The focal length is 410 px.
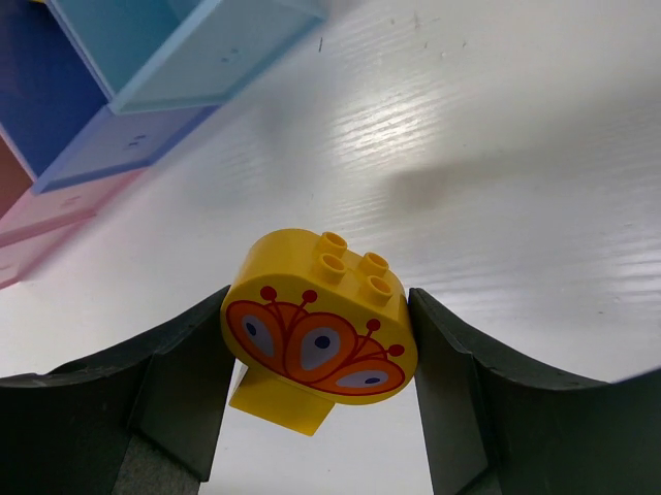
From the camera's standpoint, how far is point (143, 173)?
0.267 meters

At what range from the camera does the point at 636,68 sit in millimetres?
153

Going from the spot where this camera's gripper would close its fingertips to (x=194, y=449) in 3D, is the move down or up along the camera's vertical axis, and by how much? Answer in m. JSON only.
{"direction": "down", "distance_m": 0.033}

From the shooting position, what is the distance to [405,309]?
126mm

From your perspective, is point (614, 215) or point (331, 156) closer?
point (614, 215)

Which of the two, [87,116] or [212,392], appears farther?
[87,116]

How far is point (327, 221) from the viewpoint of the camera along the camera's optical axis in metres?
0.227

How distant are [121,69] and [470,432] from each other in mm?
184

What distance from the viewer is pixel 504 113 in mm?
176

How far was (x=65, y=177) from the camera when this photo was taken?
0.199 metres

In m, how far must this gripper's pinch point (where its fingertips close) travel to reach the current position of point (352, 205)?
0.081

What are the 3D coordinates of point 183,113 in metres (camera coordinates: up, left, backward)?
(0.069, 0.082, -0.211)

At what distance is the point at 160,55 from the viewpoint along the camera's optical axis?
0.469ft

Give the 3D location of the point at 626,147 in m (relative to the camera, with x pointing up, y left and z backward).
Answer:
(0.039, -0.117, -0.163)

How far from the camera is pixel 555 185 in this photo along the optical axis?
17.8 centimetres

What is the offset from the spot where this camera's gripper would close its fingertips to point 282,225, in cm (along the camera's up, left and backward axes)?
(3.0, 2.8, -9.0)

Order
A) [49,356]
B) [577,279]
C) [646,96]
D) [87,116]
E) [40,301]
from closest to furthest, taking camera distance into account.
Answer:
1. [646,96]
2. [577,279]
3. [87,116]
4. [40,301]
5. [49,356]

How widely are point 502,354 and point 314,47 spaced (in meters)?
0.170

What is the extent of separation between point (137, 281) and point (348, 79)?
21.9 cm

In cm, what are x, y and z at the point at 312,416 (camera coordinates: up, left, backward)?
(-5.7, 0.9, -13.3)

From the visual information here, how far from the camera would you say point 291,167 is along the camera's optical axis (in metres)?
0.224

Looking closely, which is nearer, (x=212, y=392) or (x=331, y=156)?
(x=212, y=392)

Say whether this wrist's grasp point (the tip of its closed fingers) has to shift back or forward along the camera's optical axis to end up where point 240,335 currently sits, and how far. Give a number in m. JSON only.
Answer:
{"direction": "back", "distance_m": 0.029}

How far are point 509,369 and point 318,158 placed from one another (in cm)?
16.3

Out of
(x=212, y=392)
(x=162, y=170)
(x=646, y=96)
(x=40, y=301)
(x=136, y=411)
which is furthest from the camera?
(x=40, y=301)

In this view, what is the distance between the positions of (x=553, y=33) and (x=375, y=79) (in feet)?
0.247

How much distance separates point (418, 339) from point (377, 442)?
0.179m
